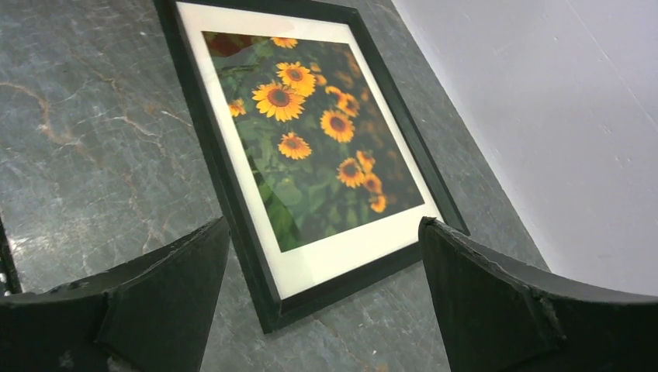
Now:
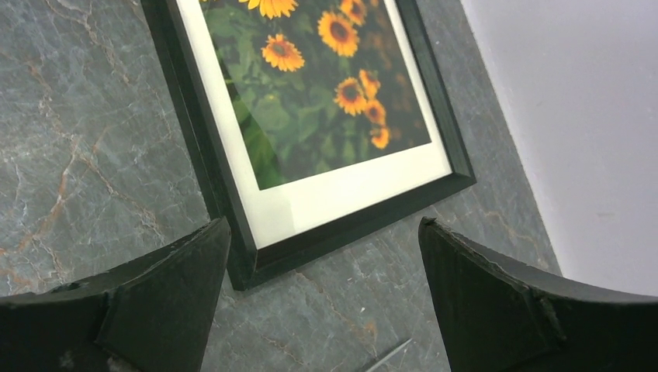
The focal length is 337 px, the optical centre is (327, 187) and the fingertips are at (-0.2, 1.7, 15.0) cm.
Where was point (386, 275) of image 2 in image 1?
[393, 321]
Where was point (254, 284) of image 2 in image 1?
[280, 326]
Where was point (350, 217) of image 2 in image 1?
[358, 270]
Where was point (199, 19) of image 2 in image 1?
[232, 129]
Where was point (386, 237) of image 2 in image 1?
[391, 287]
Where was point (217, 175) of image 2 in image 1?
[249, 242]
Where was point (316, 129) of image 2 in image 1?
[323, 201]
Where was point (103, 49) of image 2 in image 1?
[169, 158]
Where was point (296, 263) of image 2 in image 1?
[312, 309]
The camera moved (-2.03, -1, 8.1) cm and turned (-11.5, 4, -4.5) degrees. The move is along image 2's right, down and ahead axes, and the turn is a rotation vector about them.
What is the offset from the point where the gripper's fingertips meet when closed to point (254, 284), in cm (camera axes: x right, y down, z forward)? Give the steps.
In image 1: (280, 326)
Lens distortion: small
Without the rotation = (280, 326) rotated by (11.5, -4, 4.5) degrees = (251, 249)
Shift in y = 249 - 284 = -35 px
Pixels from centre = 249 - 187 = 62 px
Depth = (focal length * move down - pixels from centre * move ahead) / shift = (337 * (-1) - 62 * 8.1) / (-35) = (-337 - 502.2) / (-35) = -839.2 / (-35) = 24.0 cm
Right of the camera = (x - centre x) * depth / focal length = (254 - 327) * 24.0 / 337 = -5.2 cm
Down from the camera = (y - centre y) * depth / focal length = (284 - 187) * 24.0 / 337 = 6.9 cm
Offset = (right, down, depth) - fingertips = (-5.2, 6.9, 24.0) - (-0.2, 1.7, 15.0) = (-5.0, 5.2, 9.0) cm
Would the fingertips close on that exact spot? no
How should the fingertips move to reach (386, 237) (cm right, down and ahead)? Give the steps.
In image 1: (391, 287)
Lens distortion: small
Without the rotation = (391, 287) rotated by (11.5, -4, 4.5) degrees = (360, 220)
Shift in x = 360 - 386 = -26 px
Pixels from centre = 360 - 327 = 33 px
Depth = (focal length * move right - pixels from centre * move ahead) / shift = (337 * (-2.03) - 33 * 8.1) / (-26) = (-684.11 - 267.3) / (-26) = -951.41 / (-26) = 36.6 cm
Right of the camera = (x - centre x) * depth / focal length = (386 - 327) * 36.6 / 337 = 6.4 cm
Down from the camera = (y - centre y) * depth / focal length = (237 - 187) * 36.6 / 337 = 5.4 cm
Offset = (right, down, depth) - fingertips = (6.4, 5.4, 36.6) - (-0.2, 1.7, 15.0) = (6.6, 3.7, 21.6) cm
Would the fingertips close on that exact spot? no
